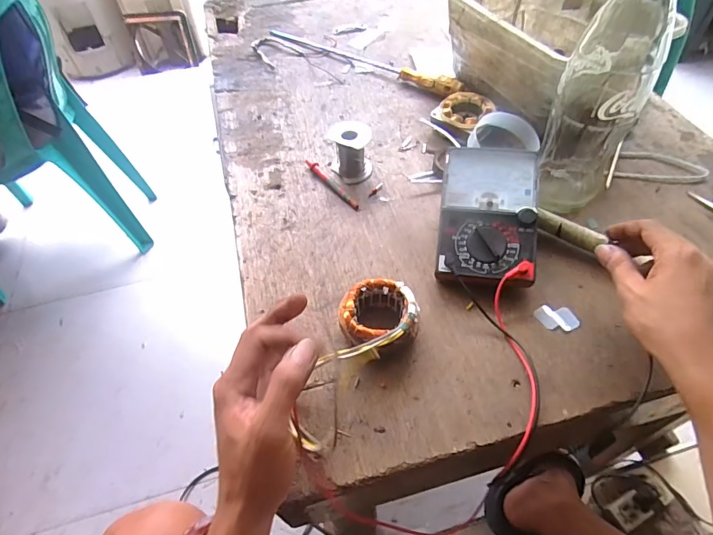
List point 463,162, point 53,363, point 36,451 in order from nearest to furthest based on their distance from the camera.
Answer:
point 463,162, point 36,451, point 53,363

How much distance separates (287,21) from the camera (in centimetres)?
83.3

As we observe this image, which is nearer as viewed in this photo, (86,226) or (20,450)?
(20,450)

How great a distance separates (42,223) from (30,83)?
2.632 feet

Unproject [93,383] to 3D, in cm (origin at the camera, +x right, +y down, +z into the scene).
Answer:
(-67.3, 29.7, 111.3)

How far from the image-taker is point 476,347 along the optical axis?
16.51 inches

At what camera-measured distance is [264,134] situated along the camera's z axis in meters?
0.63

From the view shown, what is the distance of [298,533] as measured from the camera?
896 mm

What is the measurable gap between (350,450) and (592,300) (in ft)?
0.93

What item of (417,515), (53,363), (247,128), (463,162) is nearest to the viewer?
(463,162)

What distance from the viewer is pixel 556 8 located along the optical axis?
67.0 cm

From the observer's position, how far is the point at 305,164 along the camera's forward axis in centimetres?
58.3

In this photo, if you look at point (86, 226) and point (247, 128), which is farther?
point (86, 226)

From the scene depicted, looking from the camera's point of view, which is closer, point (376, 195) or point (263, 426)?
point (263, 426)

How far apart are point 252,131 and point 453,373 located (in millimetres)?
445

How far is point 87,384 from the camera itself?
1.11 metres

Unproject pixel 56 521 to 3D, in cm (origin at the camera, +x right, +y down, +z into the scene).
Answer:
(-66.4, 56.2, 96.3)

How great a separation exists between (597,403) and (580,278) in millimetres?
138

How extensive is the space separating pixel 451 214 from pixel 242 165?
297mm

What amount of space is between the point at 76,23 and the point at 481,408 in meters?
2.66

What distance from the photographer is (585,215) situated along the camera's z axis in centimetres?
51.9

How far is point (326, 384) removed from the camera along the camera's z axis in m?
0.41

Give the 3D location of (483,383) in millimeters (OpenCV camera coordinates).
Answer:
(116, 106, 398)
